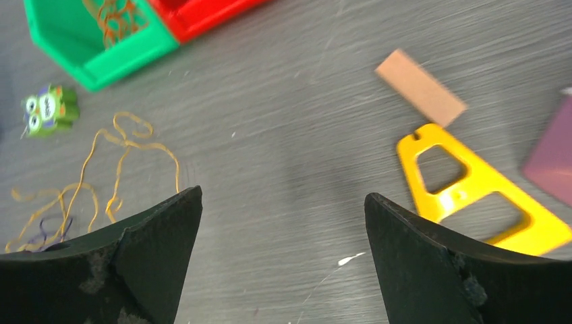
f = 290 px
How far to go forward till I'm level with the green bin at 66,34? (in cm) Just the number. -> 21.5
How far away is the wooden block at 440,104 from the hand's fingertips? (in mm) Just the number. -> 164
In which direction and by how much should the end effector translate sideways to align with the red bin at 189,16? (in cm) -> left 9.0
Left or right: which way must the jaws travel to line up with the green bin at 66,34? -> left
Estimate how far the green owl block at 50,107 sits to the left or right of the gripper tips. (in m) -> left 0.285
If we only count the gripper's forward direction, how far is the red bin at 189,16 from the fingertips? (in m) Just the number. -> 0.198
